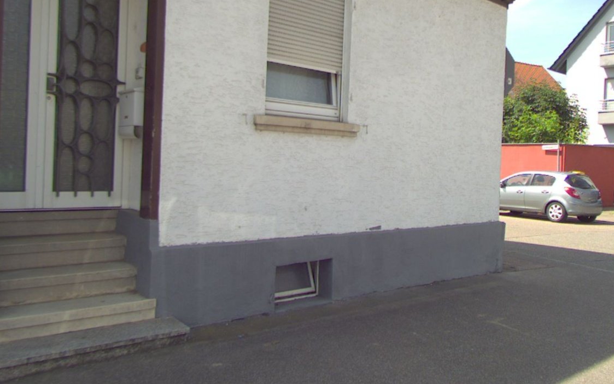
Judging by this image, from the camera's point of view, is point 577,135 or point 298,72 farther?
point 577,135

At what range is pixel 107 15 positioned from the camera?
472 cm

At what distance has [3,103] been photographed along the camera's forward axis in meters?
4.23

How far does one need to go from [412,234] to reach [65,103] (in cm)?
378

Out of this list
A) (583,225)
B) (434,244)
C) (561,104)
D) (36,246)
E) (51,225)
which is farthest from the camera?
(561,104)

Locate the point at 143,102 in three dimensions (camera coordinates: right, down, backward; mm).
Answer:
(-1350, -710, -4444)

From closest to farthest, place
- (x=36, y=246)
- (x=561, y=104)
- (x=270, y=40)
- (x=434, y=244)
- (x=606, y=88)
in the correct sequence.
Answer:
1. (x=36, y=246)
2. (x=270, y=40)
3. (x=434, y=244)
4. (x=561, y=104)
5. (x=606, y=88)

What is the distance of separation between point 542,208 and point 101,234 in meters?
14.4

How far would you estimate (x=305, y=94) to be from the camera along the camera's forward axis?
5.53 meters

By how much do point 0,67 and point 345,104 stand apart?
316 cm

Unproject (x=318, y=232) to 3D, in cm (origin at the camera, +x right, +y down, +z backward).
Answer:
(11, 38, -532)

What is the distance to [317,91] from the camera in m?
5.62

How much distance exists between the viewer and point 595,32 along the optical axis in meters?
27.7

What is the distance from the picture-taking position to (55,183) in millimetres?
4505

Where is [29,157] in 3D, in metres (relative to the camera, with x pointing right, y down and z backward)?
(-2.22, -0.27, -4.33)

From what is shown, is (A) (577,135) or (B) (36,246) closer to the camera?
(B) (36,246)

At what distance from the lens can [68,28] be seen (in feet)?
14.4

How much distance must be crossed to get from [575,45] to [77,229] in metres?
29.8

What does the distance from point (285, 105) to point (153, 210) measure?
1.63 metres

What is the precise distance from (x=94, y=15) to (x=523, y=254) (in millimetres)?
7358

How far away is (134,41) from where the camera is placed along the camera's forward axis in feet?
15.6

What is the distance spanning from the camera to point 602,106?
90.6 ft

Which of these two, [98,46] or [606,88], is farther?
[606,88]
